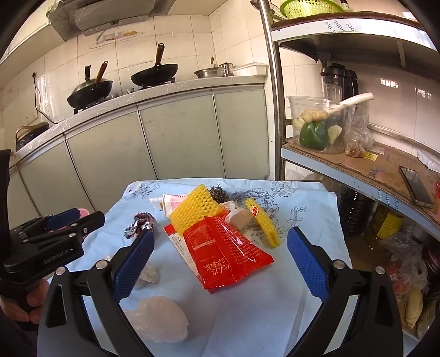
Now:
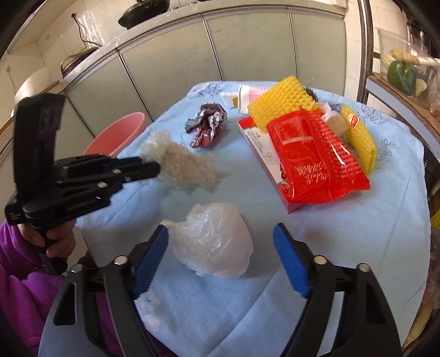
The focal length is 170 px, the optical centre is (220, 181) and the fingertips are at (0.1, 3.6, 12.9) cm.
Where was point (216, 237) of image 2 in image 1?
[159, 317]
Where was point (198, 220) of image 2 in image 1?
[145, 308]
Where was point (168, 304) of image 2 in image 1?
out of view
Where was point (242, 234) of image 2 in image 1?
[178, 313]
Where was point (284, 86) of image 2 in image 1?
[195, 196]
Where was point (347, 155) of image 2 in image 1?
[247, 245]
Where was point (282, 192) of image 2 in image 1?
[200, 282]
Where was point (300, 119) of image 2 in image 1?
[205, 226]
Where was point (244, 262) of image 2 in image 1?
[183, 330]
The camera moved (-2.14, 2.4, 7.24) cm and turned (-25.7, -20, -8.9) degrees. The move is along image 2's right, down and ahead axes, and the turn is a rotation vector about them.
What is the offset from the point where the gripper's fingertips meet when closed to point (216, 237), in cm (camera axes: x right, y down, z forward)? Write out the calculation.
Match in image 1: (159, 317)
Lens distortion: too large to triangulate
Depth: about 10.5 cm
Right of the camera: about -0.3 cm
Down from the camera: about 3.6 cm
From the fingertips = (right, down, depth) - fingertips = (-0.3, 3.6, 10.5) - (0.1, 3.6, 12.9) = (-0.4, 0.0, -2.4) cm
Would the fingertips close on that exact spot? yes
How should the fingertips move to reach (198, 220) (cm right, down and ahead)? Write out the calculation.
Match in image 1: (145, 308)
Lens distortion: too large to triangulate
Depth: about 11.2 cm
Right of the camera = (x - centre x) * depth / focal length = (198 - 220) * 11.2 / 170 = -1.4 cm
Down from the camera = (y - centre y) * depth / focal length = (220 - 181) * 11.2 / 170 = 2.6 cm
From the fingertips = (right, down, depth) - fingertips = (-1.4, 2.6, 11.2) - (0.1, 3.6, 12.9) = (-1.5, -1.0, -1.7) cm
Would the fingertips close on that exact spot? maybe
